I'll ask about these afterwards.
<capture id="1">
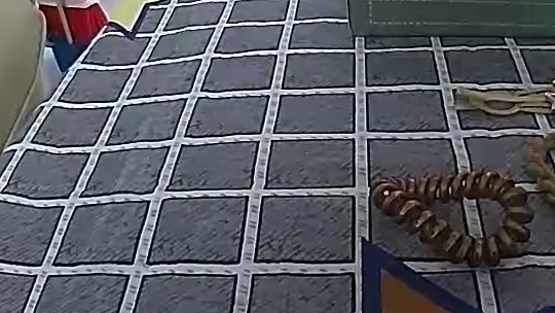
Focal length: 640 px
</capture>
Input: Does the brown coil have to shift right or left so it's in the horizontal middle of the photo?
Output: Left.
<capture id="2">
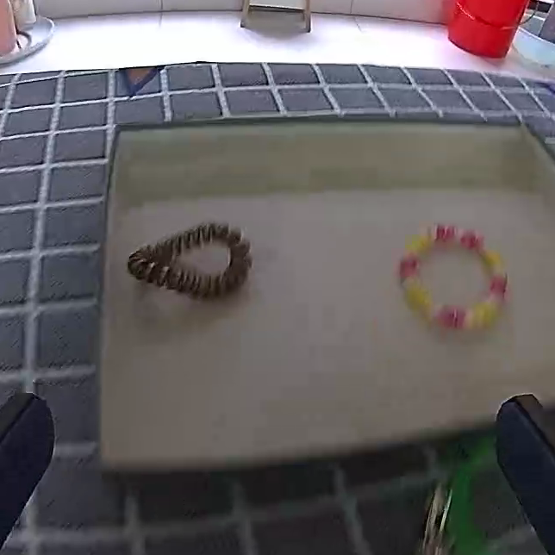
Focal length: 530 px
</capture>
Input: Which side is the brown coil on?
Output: Left.
